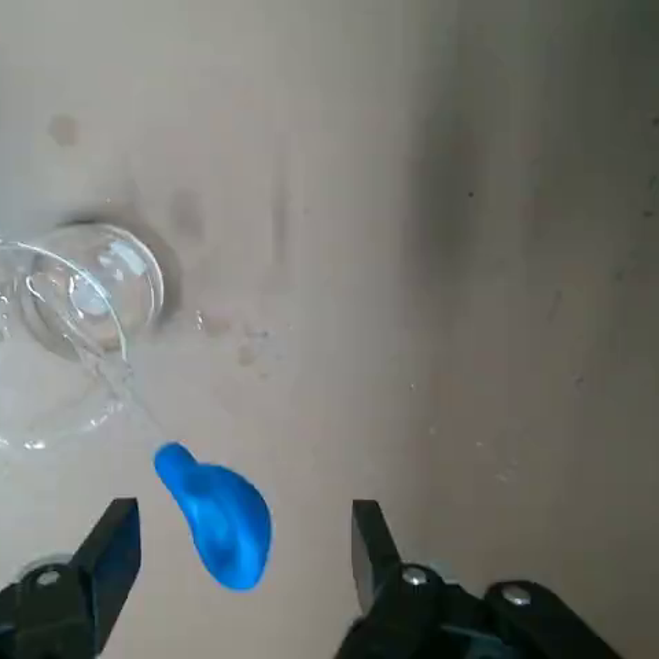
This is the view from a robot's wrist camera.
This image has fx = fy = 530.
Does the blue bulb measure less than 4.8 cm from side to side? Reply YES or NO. YES
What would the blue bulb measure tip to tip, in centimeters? 4.1 cm
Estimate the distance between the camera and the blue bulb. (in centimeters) 15.7 cm
